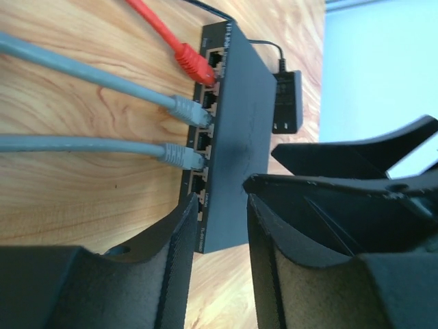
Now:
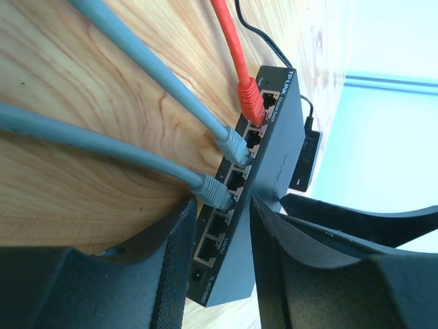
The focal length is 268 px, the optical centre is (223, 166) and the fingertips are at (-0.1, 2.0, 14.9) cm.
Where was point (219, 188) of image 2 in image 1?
[185, 152]
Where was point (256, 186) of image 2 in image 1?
[226, 141]
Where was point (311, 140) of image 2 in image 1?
[289, 82]
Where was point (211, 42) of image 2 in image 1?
[134, 23]
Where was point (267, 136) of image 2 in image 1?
[222, 92]
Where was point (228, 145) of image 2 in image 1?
[180, 112]
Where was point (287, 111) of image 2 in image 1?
[238, 62]
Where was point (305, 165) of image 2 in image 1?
[289, 108]
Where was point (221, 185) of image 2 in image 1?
[186, 149]
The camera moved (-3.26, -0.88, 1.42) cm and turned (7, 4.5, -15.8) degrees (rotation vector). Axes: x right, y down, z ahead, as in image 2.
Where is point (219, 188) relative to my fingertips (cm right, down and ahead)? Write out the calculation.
In image 1: (185, 152)
Lens distortion: small
Corrected for the turn = (185, 152) rotated by (-7, -4.5, 15.8) degrees = (164, 172)
Disparity in x = 164 - 219 = -55 px
Pixels from centre = 164 - 223 = -59 px
Depth = (focal length * move right - pixels from centre * move ahead) / disparity = (268 * (-3.26) - (-59) * 1.42) / (-55) = (-873.68 - (-83.78)) / (-55) = -789.9 / (-55) = 14.4 cm
Right of the camera = (x - centre x) * depth / focal length = (219 - 223) * 14.4 / 268 = -0.2 cm
Down from the camera = (y - centre y) * depth / focal length = (188 - 166) * 14.4 / 268 = 1.2 cm
From the fingertips = (right, down, depth) - fingertips = (-0.2, 1.2, 14.4) - (-0.1, 2.0, 14.9) = (-0.1, -0.8, -0.5) cm
Would the fingertips close on that exact spot? yes
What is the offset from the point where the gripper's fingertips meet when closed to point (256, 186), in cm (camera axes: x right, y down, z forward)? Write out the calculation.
In image 1: (226, 141)
Lens distortion: small
Corrected for the turn = (226, 141) rotated by (-7, -4.5, 15.8) degrees = (207, 172)
Disparity in x = 207 - 256 = -49 px
Pixels from centre = 207 - 223 = -16 px
Depth = (focal length * move right - pixels from centre * move ahead) / disparity = (268 * (-3.26) - (-16) * 1.42) / (-49) = (-873.68 - (-22.72)) / (-49) = -850.96 / (-49) = 17.4 cm
Right of the camera = (x - centre x) * depth / focal length = (256 - 223) * 17.4 / 268 = 2.1 cm
Down from the camera = (y - centre y) * depth / focal length = (186 - 166) * 17.4 / 268 = 1.3 cm
From the fingertips = (right, down, depth) - fingertips = (2.1, 1.3, 17.4) - (-0.1, 2.0, 14.9) = (2.2, -0.7, 2.5) cm
Would the fingertips close on that exact spot? no
